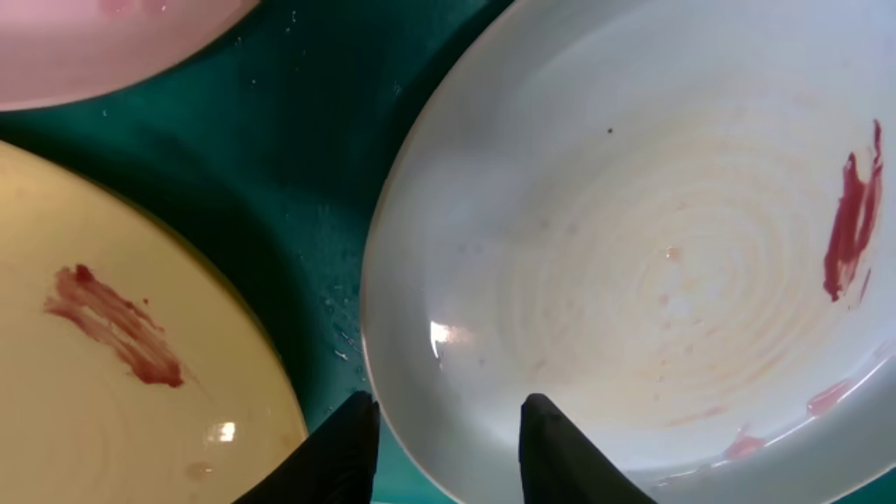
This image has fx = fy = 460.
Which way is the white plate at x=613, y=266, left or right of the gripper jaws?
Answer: right
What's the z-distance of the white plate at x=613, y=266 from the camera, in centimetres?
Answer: 12.8
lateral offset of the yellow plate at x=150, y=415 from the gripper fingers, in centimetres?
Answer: 8.6 left
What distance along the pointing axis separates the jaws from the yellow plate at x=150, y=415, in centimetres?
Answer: 2.6
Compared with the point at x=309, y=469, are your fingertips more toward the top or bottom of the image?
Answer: top
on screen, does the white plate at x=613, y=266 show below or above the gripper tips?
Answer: above
